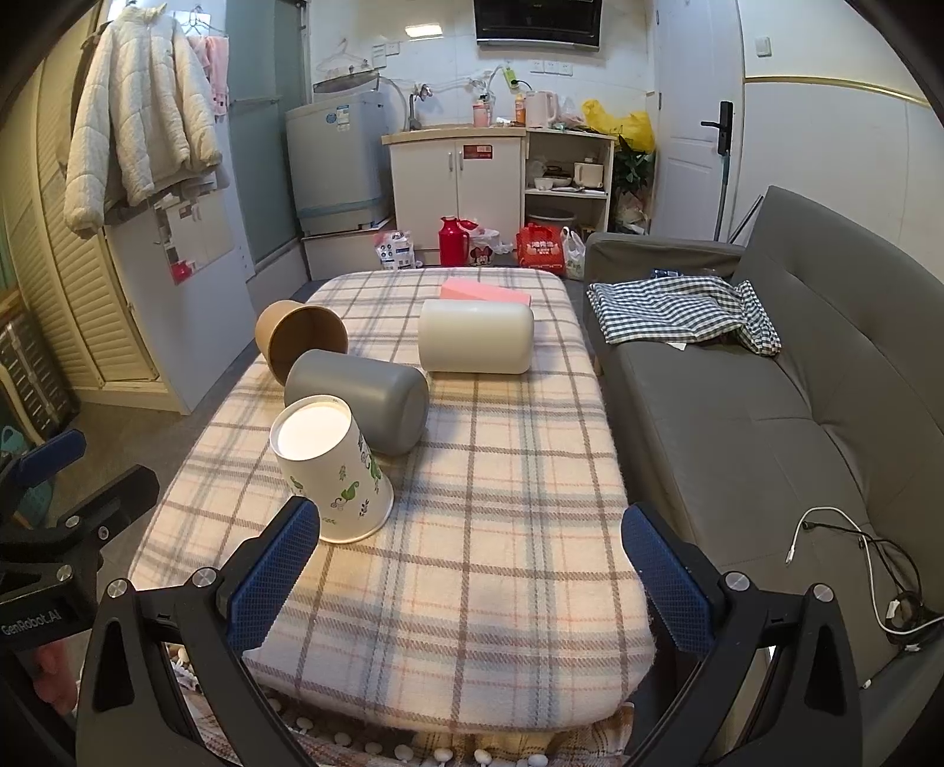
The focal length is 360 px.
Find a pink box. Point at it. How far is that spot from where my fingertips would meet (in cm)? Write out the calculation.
Where the fingertips would meet: pixel (475, 496), depth ~ 12.9 cm
Pink box: pixel (457, 288), depth ~ 37.6 cm
Ahead = object depth - fingertip depth = 37.6 - 12.9 = 24.7 cm
Right of the fingertips ~ -1.7 cm
Down from the fingertips ~ -15.0 cm
Distance = sqrt(ahead**2 + right**2 + down**2) = sqrt(24.7**2 + (-1.7)**2 + (-15.0)**2) = 28.9 cm
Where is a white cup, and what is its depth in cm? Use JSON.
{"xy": [316, 441], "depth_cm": 18.9}
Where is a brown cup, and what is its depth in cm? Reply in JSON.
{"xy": [289, 328], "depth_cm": 36.8}
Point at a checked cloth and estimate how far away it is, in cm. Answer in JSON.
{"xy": [493, 608], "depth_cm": 18.8}
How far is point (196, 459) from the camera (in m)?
0.272
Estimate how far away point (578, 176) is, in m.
1.712
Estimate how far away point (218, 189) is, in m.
0.992
